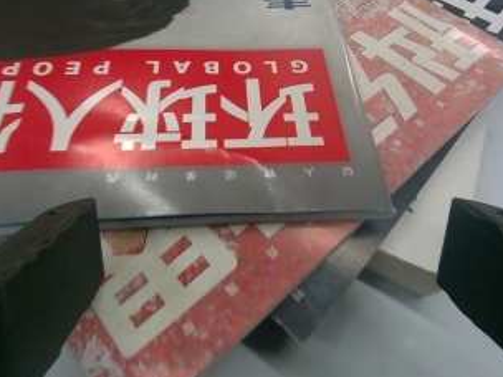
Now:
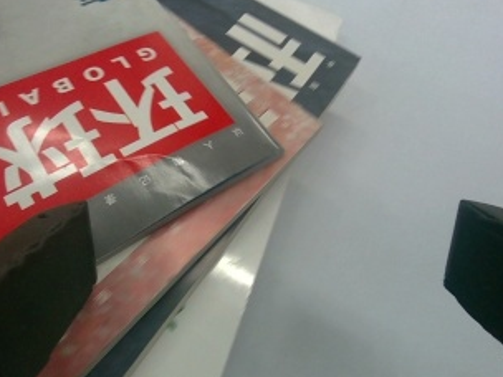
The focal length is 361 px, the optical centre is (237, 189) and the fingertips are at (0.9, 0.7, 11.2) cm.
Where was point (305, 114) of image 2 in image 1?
out of view
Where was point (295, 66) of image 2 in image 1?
[488, 17]
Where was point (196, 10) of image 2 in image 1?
out of view
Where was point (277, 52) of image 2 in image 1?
[469, 4]
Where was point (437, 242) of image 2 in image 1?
out of view
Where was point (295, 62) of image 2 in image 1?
[488, 12]
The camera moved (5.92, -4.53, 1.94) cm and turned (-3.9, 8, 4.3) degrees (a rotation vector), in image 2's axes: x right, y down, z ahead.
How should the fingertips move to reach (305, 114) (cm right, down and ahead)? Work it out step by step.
In image 1: out of view, so can't triangulate
Depth by eye ≈ 12.9 cm
Right of the camera = (x − centre x) × depth / focal length = (305 − 237) × 12.9 / 361 = 2.4 cm
Down from the camera = (y − centre y) × depth / focal length = (114 − 189) × 12.9 / 361 = -2.7 cm
From the fingertips = (right, down, depth) − fingertips = (2.4, -2.7, 12.9) − (0.9, 0.7, 11.2) = (1.5, -3.4, 1.7) cm
Between the fingers? no
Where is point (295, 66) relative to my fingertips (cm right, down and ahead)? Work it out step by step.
In image 1: (488, 17)
Lens distortion: small
With the camera's turn undone = (488, 17) rotated by (3.9, -8, -4.3) degrees = (413, -15)
Disparity in x = 413 − 295 = 118 px
Pixels from centre = 413 − 237 = 176 px
Depth = (focal length × move right − pixels from centre × move ahead) / disparity = (361 × 5.92 − 176 × 1.94) / 118 = (2137.12 − 341.44) / 118 = 1795.68 / 118 = 15.2 cm
Right of the camera = (x − centre x) × depth / focal length = (295 − 237) × 15.2 / 361 = 2.4 cm
Down from the camera = (y − centre y) × depth / focal length = (66 − 189) × 15.2 / 361 = -5.2 cm
From the fingertips = (right, down, depth) − fingertips = (2.4, -5.2, 15.2) − (0.9, 0.7, 11.2) = (1.5, -5.9, 4.0) cm
Between the fingers? no
